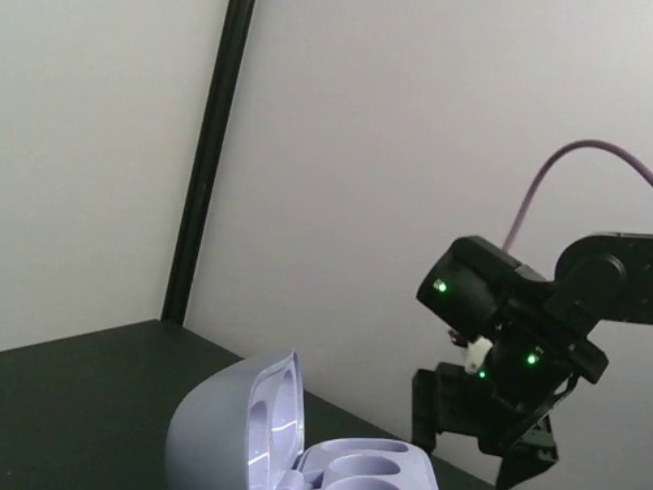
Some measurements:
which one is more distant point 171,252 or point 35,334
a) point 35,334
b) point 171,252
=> b)
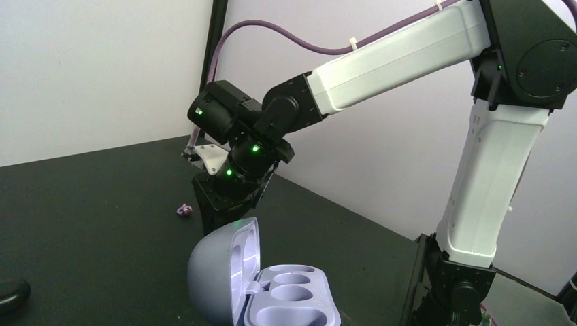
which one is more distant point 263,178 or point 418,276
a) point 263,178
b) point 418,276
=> b)
